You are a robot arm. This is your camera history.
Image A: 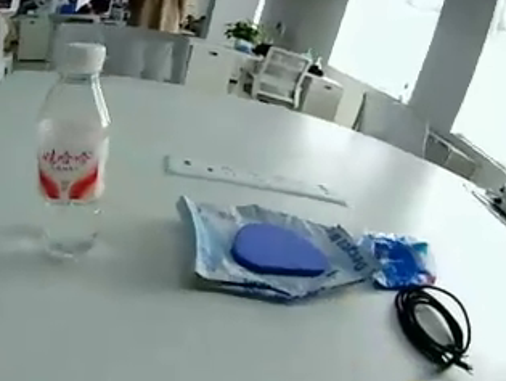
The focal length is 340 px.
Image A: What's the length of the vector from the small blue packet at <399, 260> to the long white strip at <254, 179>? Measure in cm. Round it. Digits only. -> 24
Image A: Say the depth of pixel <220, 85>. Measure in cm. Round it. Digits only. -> 316
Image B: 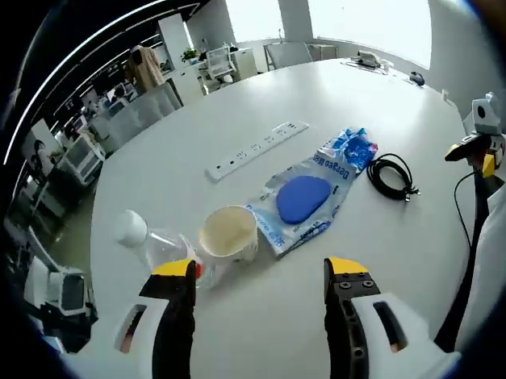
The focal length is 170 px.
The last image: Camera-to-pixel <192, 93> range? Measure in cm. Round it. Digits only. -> 248
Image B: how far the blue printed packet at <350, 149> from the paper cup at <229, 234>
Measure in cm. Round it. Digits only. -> 31
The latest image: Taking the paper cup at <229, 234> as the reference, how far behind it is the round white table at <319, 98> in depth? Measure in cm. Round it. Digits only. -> 29
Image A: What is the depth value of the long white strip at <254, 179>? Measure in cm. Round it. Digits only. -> 51
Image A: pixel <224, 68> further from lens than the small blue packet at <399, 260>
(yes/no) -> Yes
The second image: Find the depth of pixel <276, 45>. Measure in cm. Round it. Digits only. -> 99
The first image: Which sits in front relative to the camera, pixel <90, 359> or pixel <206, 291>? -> pixel <90, 359>
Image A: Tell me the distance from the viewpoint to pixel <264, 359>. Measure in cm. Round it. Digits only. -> 23
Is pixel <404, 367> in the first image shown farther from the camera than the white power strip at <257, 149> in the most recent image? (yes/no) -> No
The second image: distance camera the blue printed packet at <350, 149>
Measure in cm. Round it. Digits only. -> 33
